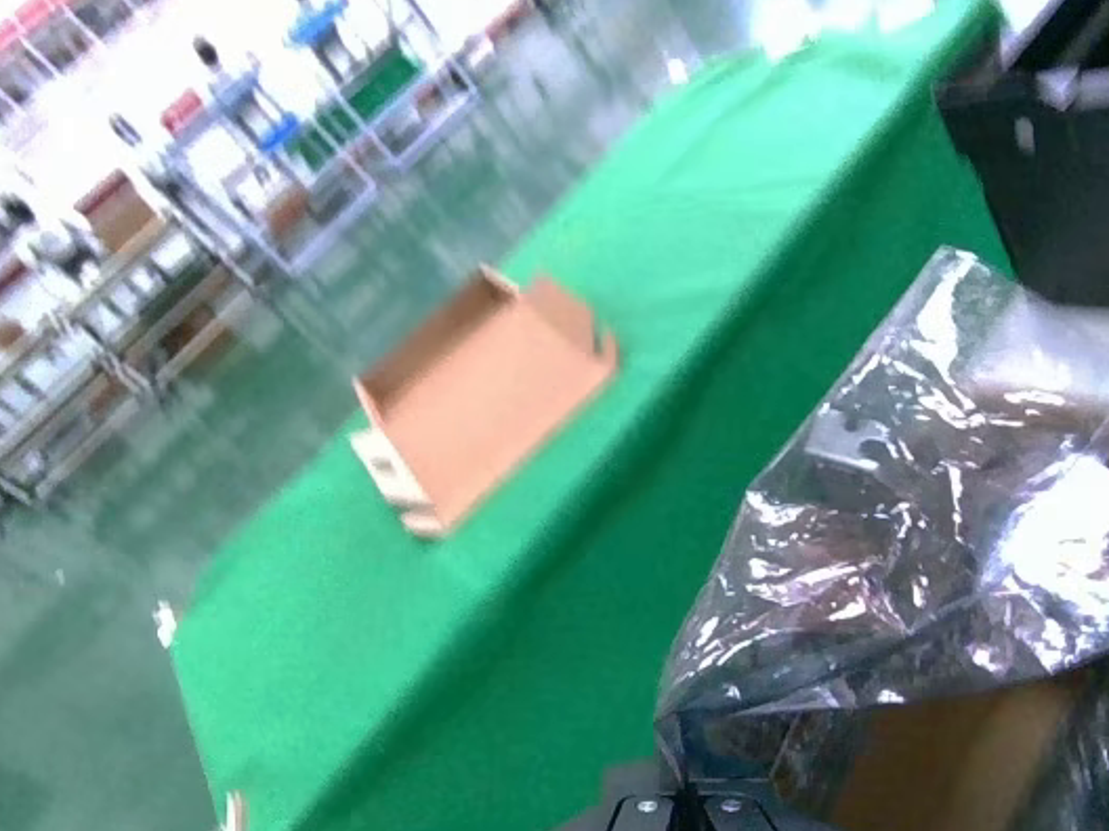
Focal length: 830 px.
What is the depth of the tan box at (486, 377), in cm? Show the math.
Physical size ≈ 29.7 cm
Opposite edges: (374, 481), (574, 296)
Apparent size = √((574 − 374)² + (481 − 296)²) = 272 px
Depth = focal length × physical size ÷ apparent size = 830 × 29.7 ÷ 272 = 90.6 cm
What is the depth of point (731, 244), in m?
0.884
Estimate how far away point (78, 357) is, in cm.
588.6
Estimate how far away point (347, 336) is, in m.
4.596
